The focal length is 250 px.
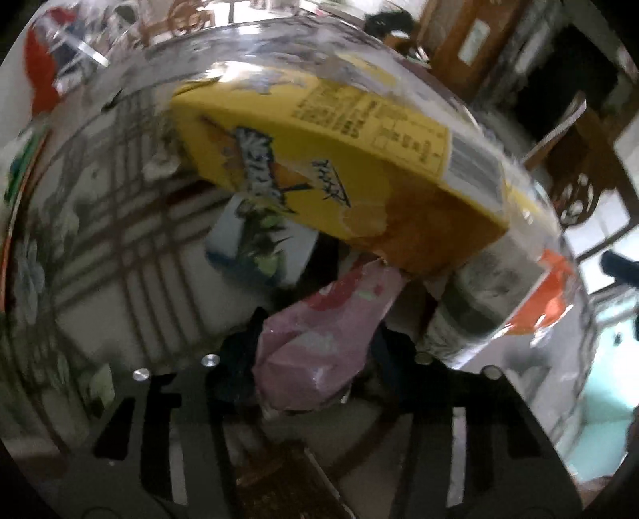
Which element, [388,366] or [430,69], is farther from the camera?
[430,69]

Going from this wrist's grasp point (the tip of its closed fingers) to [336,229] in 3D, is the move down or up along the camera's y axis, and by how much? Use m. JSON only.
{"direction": "up", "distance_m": 0.043}

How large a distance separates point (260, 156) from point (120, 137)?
211 mm

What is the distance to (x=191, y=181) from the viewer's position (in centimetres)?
15.8

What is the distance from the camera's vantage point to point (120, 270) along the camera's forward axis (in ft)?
0.407

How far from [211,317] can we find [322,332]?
7.1cm

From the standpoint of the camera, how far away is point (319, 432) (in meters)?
0.109

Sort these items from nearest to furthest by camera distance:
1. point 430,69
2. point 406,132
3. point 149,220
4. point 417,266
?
point 406,132 → point 417,266 → point 149,220 → point 430,69

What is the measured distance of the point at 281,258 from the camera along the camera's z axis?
10.6 centimetres

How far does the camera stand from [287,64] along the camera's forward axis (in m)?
0.247

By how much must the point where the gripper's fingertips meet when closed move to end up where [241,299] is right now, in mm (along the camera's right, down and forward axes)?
(-43, -7, 2)

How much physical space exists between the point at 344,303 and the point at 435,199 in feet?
0.184

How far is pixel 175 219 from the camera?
5.69 inches

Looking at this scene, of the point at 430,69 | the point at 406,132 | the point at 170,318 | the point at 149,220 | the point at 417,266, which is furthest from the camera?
the point at 430,69

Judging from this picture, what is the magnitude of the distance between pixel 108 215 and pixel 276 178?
0.499 ft

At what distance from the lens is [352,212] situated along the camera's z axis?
0.288ft

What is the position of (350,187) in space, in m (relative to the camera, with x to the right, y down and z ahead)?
(0.010, -0.020, 0.077)

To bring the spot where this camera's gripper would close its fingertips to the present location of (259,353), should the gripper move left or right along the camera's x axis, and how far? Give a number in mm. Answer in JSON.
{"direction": "left", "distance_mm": 23}

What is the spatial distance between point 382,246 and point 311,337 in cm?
4.6

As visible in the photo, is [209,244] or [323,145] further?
[209,244]

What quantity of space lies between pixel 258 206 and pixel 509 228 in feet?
0.336

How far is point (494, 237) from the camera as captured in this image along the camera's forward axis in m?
0.061

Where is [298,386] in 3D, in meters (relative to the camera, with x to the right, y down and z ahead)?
(-0.007, 0.049, 0.079)

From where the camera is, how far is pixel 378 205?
7.8 cm

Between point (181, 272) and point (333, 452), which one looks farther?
point (181, 272)

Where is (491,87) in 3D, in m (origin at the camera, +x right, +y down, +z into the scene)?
(1.740, -1.632, 1.576)

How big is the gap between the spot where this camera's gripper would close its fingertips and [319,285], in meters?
0.019
